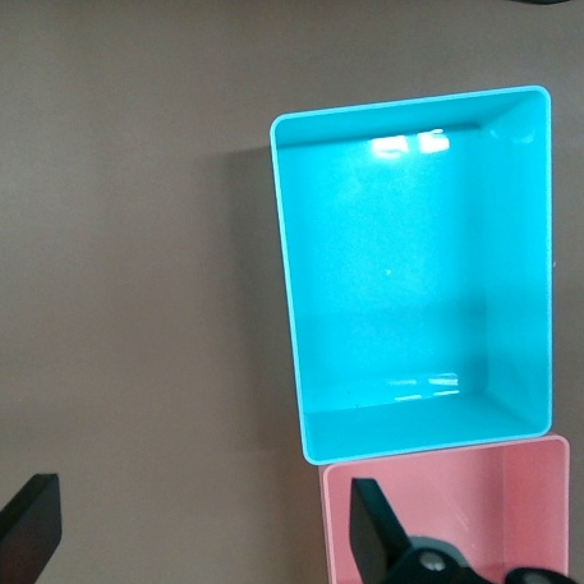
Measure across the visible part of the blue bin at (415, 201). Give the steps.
Real size ≈ 25.2 cm
Opposite edges: (286, 289), (550, 261)
Size in the image = √((550 − 286)² + (289 − 261)²) = 265 px
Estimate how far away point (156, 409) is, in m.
0.56
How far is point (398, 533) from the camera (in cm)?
11.7
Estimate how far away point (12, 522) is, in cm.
12.1
